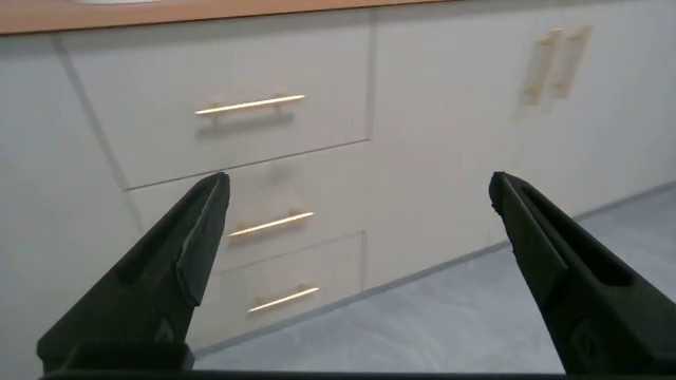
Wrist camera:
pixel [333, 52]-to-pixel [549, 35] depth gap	15.0 centimetres
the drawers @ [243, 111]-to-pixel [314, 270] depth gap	27.6 centimetres
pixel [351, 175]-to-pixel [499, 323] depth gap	25.9 centimetres
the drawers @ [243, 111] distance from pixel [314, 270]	41.4 centimetres
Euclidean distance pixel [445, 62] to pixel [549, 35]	24.3 centimetres
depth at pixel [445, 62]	59.8 centimetres
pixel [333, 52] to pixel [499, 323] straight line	82.4 centimetres
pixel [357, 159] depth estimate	64.2 centimetres
